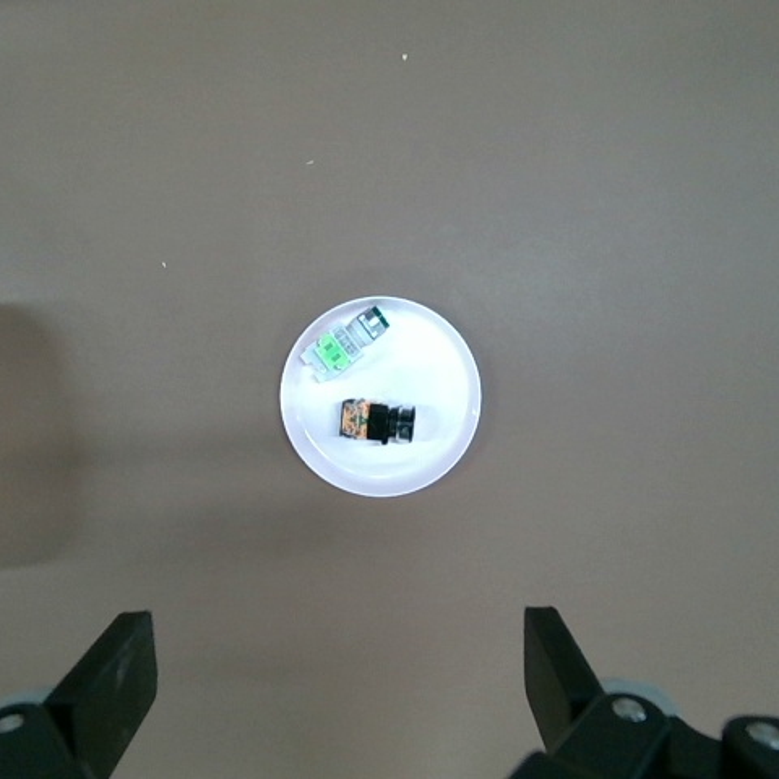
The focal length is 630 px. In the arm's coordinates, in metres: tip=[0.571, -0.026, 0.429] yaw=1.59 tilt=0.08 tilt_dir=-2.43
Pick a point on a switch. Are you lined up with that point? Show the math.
Switch: at (377, 422)
Going straight down, the gripper lands at: (387, 433)
Offset right in the image ≈ -0.009 m
Offset up in the image ≈ 0.009 m
Image right, in the arm's axes = (cos(yaw), sin(yaw)) = (cos(1.59), sin(1.59)) = (-0.019, 1.000)
Image up, in the arm's axes = (-sin(yaw), cos(yaw)) = (-1.000, -0.019)
Move = offset right * image right + offset up * image up = -0.009 * (-0.019, 1.000) + 0.009 * (-1.000, -0.019) = (-0.009, -0.009) m
New position = tip + move = (0.571, -0.026) + (-0.009, -0.009) = (0.562, -0.035) m
Distance to move = sqrt((-0.009)^2 + (-0.009)^2) = 0.013 m
Lined up (within 0.02 m)? 0.013 < 0.02, so yes
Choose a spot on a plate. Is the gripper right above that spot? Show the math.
Plate: at (424, 359)
Going straight down, the gripper lands at: (387, 433)
Offset right in the image ≈ 0.034 m
Offset up in the image ≈ 0.066 m
Image right, in the arm's axes = (cos(yaw), sin(yaw)) = (cos(1.59), sin(1.59)) = (-0.019, 1.000)
Image up, in the arm's axes = (-sin(yaw), cos(yaw)) = (-1.000, -0.019)
Move = offset right * image right + offset up * image up = 0.034 * (-0.019, 1.000) + 0.066 * (-1.000, -0.019) = (-0.067, 0.033) m
New position = tip + move = (0.571, -0.026) + (-0.067, 0.033) = (0.504, 0.007) m
Distance to move = sqrt((-0.067)^2 + 0.033^2) = 0.075 m
Lined up (within 0.02 m)? 0.075 >= 0.02, so no
